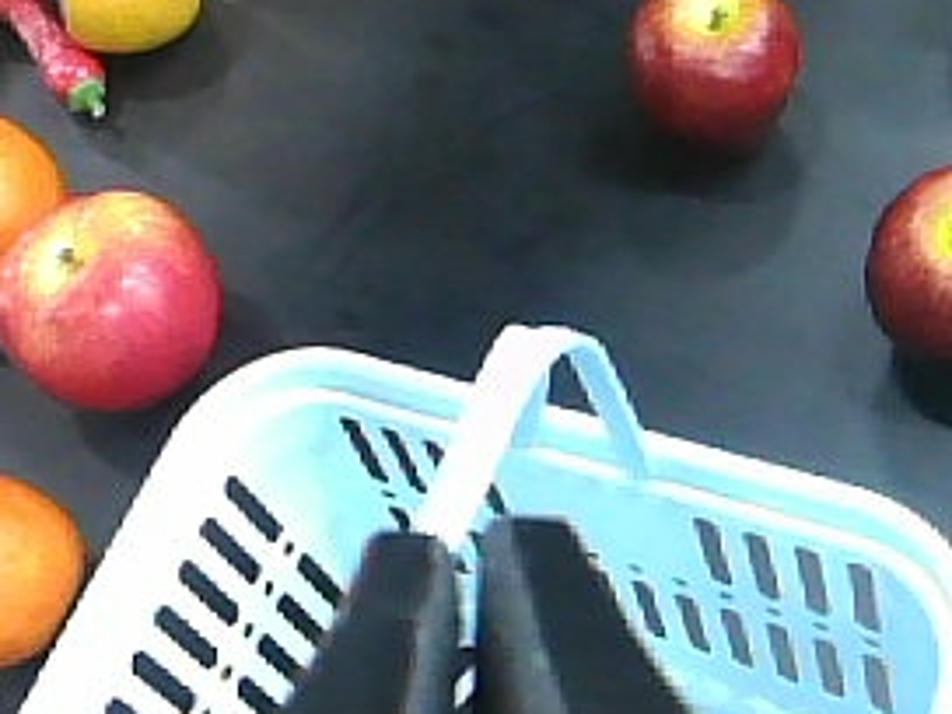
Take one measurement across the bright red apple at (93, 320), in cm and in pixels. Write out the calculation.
Real size: about 9.1 cm
Endpoints: (34, 379), (188, 226)
Size in the image = sqrt((188 - 34)^2 + (379 - 226)^2) = 217 px
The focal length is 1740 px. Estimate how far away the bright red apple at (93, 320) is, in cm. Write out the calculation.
Depth = focal length * real size / size in the image = 1740 * 9.1 / 217 = 73.0 cm
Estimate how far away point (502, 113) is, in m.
0.828
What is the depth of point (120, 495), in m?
0.757
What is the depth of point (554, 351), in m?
0.453
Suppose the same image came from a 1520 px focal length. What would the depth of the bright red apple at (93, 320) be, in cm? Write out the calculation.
Depth = focal length * real size / size in the image = 1520 * 9.1 / 217 = 63.7 cm
